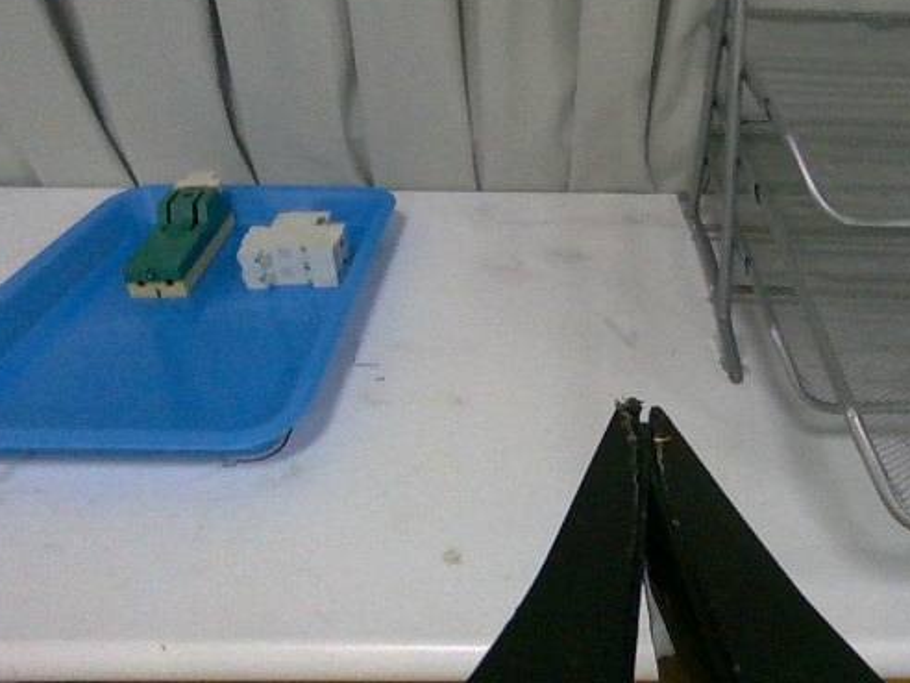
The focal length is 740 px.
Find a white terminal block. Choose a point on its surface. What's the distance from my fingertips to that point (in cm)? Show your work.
Where the fingertips would meet: at (626, 405), depth ≈ 10.2 cm
White terminal block: at (300, 248), depth ≈ 59.2 cm
Forward = object depth - fingertip depth = 59.2 - 10.2 = 49.0 cm
Right of the fingertips ≈ -21.9 cm
Down from the fingertips ≈ -2.2 cm
Straight-line distance = sqrt(forward^2 + right^2 + down^2) = sqrt(49.0^2 + (-21.9)^2 + (-2.2)^2) = 53.7 cm
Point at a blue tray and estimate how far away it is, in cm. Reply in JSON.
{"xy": [87, 367], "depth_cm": 52.2}
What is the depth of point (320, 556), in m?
0.387
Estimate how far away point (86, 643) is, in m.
0.346
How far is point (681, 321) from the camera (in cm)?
56.8
